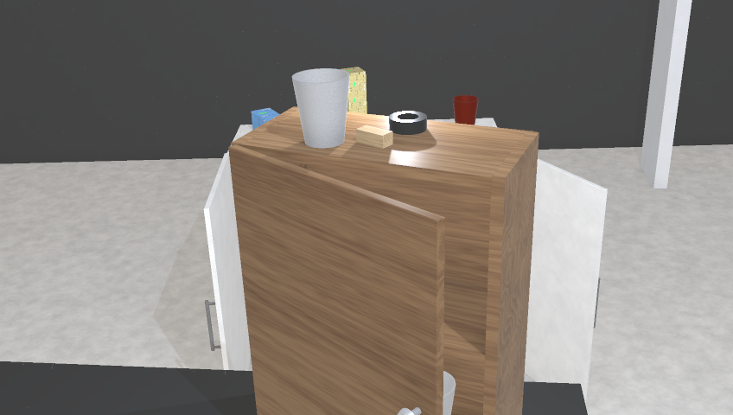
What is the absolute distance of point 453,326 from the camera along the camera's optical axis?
3.854ft

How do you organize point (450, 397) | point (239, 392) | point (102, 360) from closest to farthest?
point (450, 397) < point (239, 392) < point (102, 360)

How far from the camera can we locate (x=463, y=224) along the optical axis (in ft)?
4.108

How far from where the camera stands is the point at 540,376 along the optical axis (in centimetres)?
257.0

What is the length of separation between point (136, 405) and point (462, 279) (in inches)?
26.22

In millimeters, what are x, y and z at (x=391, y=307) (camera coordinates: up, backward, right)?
(-124, -987, 31)

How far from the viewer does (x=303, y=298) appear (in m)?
1.117

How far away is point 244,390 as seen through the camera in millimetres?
1514

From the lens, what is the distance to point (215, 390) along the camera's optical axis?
1.517 m

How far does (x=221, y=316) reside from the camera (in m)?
2.229

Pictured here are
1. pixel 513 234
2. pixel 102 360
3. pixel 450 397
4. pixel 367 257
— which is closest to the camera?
pixel 367 257

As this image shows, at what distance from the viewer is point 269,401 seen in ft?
4.198

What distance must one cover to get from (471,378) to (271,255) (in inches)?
17.59

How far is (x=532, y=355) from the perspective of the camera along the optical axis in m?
2.582

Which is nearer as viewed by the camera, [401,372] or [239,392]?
[401,372]

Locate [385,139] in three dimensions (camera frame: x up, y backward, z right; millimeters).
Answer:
(94, -1102, 27)

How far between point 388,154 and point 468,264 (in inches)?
11.38

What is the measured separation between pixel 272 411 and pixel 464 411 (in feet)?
1.131

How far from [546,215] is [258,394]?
1.307m

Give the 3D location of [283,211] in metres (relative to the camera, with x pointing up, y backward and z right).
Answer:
(-0.005, -1.085, -0.114)

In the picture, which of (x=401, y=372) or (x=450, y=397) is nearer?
(x=401, y=372)

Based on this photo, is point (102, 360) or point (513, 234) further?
point (102, 360)

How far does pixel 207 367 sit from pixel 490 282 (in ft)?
6.156
